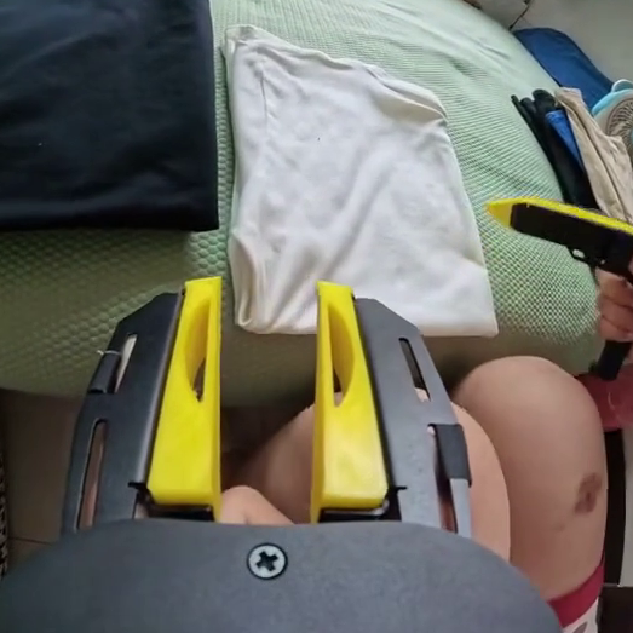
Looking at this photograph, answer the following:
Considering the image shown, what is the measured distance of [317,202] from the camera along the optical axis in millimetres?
313

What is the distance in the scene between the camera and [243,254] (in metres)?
0.264

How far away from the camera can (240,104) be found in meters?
0.300

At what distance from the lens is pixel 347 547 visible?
2.04 inches

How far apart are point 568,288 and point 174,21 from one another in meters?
0.603

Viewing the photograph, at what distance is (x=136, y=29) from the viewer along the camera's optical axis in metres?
0.213

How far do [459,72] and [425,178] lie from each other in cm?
43.6

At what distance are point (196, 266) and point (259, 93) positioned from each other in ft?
0.712

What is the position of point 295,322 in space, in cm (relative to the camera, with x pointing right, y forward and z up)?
(-1.7, 27.8, -0.5)

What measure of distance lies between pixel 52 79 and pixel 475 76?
31.12 inches

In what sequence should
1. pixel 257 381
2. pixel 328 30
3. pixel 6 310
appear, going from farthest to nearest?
pixel 328 30 → pixel 257 381 → pixel 6 310

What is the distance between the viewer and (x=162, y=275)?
24.1 cm

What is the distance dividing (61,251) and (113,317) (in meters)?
0.067

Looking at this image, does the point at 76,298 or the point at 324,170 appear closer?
the point at 76,298

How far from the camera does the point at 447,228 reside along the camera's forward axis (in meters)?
0.363

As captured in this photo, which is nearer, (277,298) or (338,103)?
(277,298)

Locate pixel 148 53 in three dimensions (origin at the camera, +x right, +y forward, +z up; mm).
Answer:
(-140, 217, 229)

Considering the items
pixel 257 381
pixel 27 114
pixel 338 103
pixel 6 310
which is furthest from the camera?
pixel 338 103

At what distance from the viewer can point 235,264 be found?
26.4 centimetres

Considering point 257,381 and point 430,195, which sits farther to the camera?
point 430,195

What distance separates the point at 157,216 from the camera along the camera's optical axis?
21.7cm

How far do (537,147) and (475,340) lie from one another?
520mm

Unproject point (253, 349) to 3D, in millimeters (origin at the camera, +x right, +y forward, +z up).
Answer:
(-51, 274, -27)
